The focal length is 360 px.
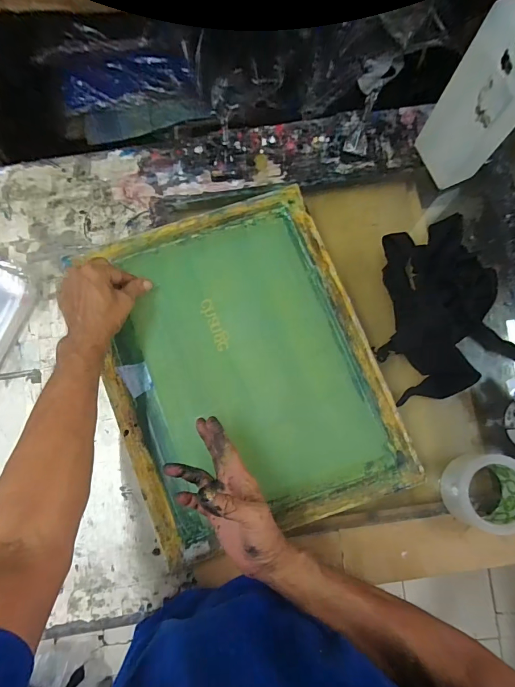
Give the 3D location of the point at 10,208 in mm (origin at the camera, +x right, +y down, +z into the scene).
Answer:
(-388, -203, 584)

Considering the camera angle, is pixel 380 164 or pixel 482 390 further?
pixel 380 164

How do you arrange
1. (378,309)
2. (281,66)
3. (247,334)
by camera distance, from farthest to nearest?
(281,66) → (378,309) → (247,334)

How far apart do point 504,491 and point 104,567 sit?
22.33 inches

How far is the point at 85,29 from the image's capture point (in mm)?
724

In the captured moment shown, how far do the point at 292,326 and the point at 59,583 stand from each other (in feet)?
1.285

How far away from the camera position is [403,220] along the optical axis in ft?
2.196

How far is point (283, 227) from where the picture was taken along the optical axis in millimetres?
552

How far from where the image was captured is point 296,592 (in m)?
0.322

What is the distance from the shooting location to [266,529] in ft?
1.049

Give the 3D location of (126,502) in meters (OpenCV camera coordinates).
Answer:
(-0.188, 0.230, 0.472)

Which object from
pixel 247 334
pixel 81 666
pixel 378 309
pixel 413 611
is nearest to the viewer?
pixel 413 611

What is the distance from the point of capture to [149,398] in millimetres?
479

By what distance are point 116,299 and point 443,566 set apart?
22.01 inches

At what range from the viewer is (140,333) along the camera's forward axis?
501 mm

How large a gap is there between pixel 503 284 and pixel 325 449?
37.7 centimetres

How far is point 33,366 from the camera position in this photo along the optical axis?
521mm

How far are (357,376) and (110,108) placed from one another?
749mm

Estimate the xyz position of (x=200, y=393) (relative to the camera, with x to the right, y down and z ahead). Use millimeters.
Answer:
(-80, 74, 487)

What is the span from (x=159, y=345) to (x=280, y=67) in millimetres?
563

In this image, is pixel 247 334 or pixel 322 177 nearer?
pixel 247 334

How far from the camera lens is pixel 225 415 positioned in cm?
48.1
